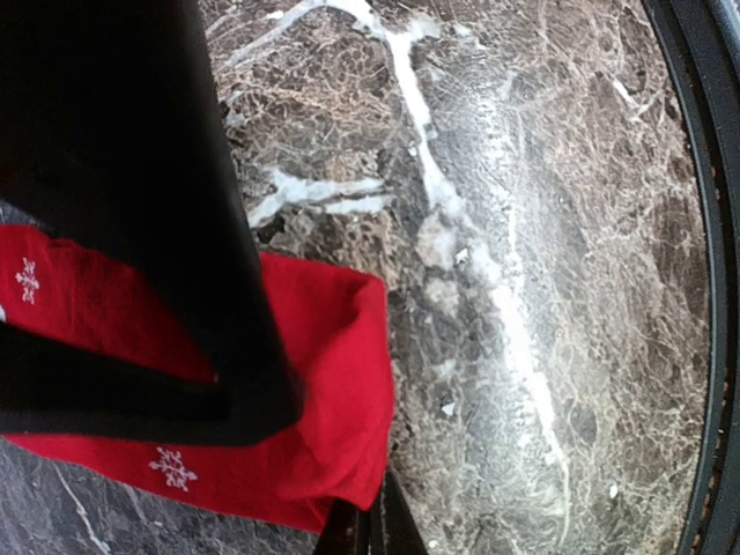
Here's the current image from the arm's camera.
[request] Give the 3D distance separating the point at [423, 452] and the point at [540, 355]. Measure in cm.
[reply] The distance is about 4.3 cm.
[request] How far off is the point at [411, 471] from the point at [76, 460] (cm)?
[reply] About 11.2 cm, straight-line.
[request] What distance separates the point at [76, 460] from the camera (cm)?
[reply] The depth is 10.3 cm.
[request] Depth reading at the point at [305, 134] (cm)?
[reply] I'd estimate 10.4 cm.
